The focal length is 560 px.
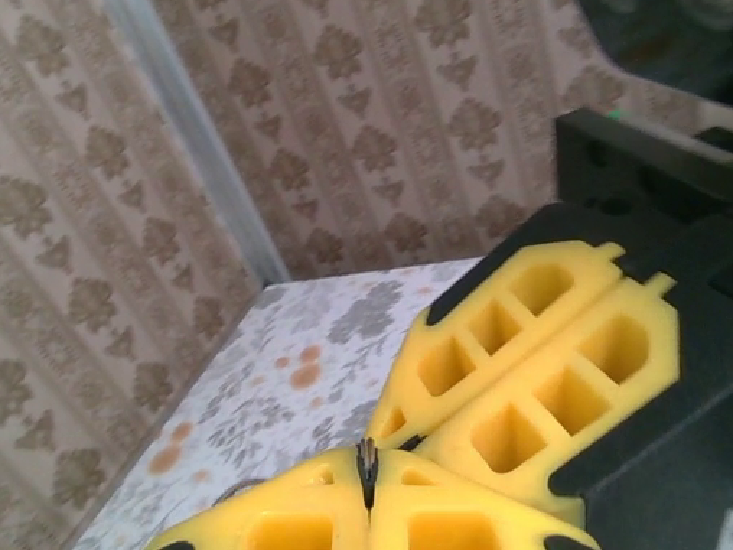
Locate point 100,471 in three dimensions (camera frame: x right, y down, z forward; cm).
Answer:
(-31.0, 22.8, 64.7)

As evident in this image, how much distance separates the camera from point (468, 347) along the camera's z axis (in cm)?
10.6

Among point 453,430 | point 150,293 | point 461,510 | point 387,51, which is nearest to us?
point 461,510

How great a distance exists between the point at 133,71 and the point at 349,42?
0.307m

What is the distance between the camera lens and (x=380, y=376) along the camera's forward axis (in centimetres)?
61.6

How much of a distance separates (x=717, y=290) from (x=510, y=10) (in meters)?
0.612

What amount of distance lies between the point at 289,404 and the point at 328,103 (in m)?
0.395

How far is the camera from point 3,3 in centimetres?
60.6

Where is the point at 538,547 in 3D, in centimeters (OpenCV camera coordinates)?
(1.9, 3.0, 6.2)

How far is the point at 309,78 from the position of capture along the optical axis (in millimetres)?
736

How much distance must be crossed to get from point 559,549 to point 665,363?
37 mm

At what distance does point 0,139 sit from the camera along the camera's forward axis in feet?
1.935

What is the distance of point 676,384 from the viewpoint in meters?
0.082

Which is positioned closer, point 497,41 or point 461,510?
point 461,510

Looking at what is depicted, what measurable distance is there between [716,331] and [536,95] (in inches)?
24.86

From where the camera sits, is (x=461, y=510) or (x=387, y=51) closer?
(x=461, y=510)

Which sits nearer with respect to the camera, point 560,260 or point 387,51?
point 560,260

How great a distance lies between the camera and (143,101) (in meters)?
0.769

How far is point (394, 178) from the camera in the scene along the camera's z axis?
30.90 inches

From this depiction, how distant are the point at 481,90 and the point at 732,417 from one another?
647 millimetres

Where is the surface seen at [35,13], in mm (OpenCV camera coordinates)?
(-385, -304, 640)

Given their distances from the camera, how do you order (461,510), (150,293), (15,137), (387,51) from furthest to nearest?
(150,293)
(387,51)
(15,137)
(461,510)

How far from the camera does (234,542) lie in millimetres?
64
